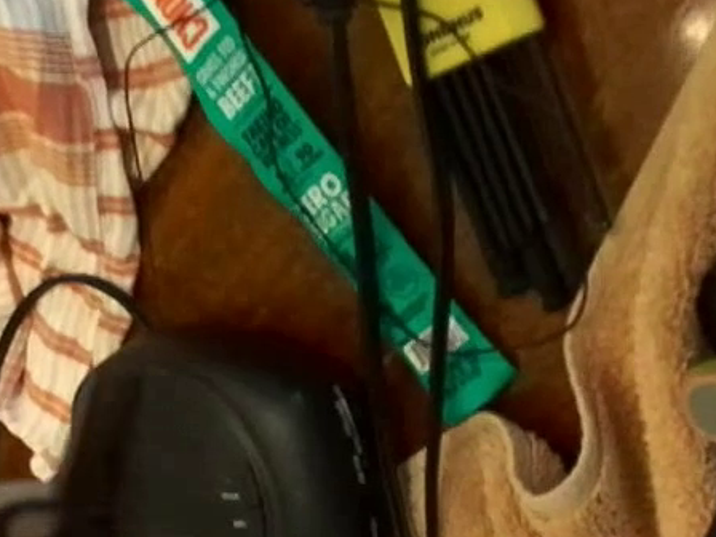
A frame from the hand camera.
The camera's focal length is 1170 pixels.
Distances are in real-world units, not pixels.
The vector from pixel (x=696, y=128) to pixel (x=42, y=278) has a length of 27.6 cm.
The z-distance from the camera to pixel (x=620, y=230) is 35.5 cm.
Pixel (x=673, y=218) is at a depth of 33.7 cm.
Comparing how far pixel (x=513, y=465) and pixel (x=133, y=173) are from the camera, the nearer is pixel (x=513, y=465).
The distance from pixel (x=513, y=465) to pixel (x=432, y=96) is 11.5 cm.
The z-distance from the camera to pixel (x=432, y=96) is 36.7 cm.
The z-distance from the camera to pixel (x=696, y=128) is 33.6 cm.
